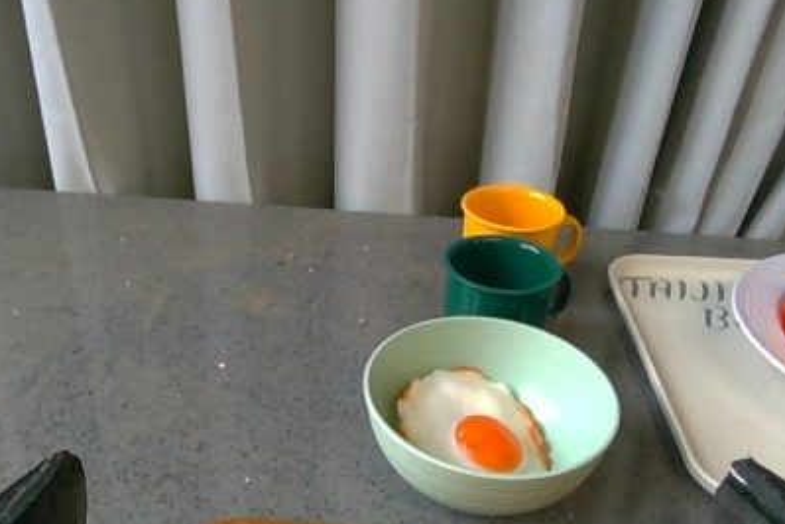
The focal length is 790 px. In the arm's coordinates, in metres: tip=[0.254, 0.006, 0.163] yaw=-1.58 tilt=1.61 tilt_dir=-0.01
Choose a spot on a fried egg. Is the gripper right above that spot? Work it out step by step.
Fried egg: pixel (463, 416)
Spot straight below the gripper: below the image
Gap right in the image ≈ 0.072 m
Gap up in the image ≈ 0.269 m
Image right, in the arm's axes = (cos(yaw), sin(yaw)) = (cos(-1.58), sin(-1.58)) = (-0.009, -1.000)
Image up, in the arm's axes = (-sin(yaw), cos(yaw)) = (1.000, -0.009)
Move = gap right · image right + gap up · image up = 0.072 · (-0.009, -1.000) + 0.269 · (1.000, -0.009) = (0.268, -0.074) m
New position = tip + move = (0.254, 0.006) + (0.268, -0.074) = (0.522, -0.068) m
Length of the move = √(0.268² + (-0.074)²) = 0.278 m
Lined up (within 0.02 m)? 0.278 ≥ 0.02, so no
